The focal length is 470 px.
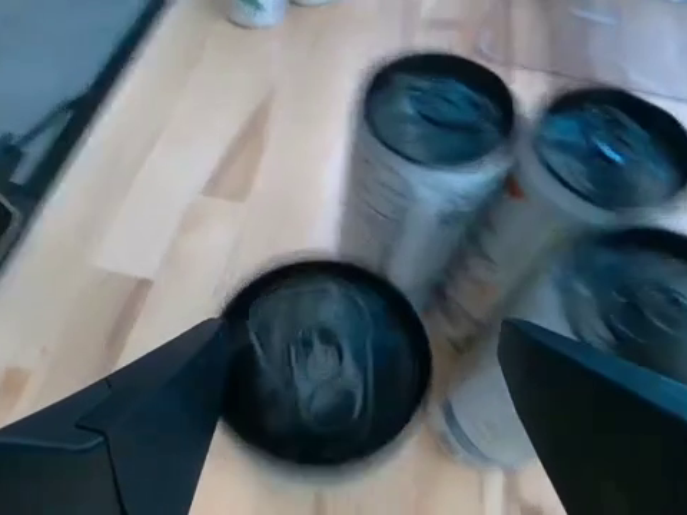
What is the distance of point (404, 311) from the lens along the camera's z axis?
109mm

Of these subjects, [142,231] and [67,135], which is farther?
[67,135]

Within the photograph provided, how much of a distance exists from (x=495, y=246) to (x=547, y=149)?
0.148 ft

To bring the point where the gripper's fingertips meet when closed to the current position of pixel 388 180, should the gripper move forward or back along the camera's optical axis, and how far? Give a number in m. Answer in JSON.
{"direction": "forward", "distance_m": 0.047}

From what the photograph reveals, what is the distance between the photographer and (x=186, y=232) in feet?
0.992

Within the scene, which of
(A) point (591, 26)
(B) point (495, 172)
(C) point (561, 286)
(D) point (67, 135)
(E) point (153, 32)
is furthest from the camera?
(A) point (591, 26)

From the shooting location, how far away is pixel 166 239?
0.298 meters

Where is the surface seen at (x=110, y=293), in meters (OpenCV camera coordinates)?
(-0.143, 0.022, 0.278)

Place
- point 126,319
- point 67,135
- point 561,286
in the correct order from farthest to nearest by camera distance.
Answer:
point 67,135 > point 126,319 > point 561,286

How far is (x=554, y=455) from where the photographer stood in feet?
0.284

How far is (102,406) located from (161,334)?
22.0 cm

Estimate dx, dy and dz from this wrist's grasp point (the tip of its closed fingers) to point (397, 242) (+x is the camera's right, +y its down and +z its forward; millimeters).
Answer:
(14, -24, 71)

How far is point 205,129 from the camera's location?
0.346 metres

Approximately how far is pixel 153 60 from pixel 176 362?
1.224ft

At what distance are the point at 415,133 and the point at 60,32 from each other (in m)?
0.398

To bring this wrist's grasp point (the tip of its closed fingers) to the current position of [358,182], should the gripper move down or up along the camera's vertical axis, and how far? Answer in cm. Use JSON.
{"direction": "up", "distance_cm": 4.6}

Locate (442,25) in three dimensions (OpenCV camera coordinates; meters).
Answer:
(0.090, -0.213, 0.424)

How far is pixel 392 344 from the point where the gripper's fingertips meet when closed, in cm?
0.6

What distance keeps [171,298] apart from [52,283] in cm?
7.5

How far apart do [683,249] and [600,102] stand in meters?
0.058

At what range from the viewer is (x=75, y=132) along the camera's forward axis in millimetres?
336

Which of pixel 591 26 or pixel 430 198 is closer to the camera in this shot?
pixel 430 198

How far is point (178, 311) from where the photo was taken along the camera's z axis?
276 millimetres

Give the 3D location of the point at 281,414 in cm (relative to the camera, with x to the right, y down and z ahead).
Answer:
(-1.3, 3.3, 9.7)

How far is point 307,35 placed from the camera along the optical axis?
0.404 meters

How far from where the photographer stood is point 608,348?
0.123m

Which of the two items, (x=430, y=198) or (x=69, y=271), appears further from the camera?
(x=69, y=271)
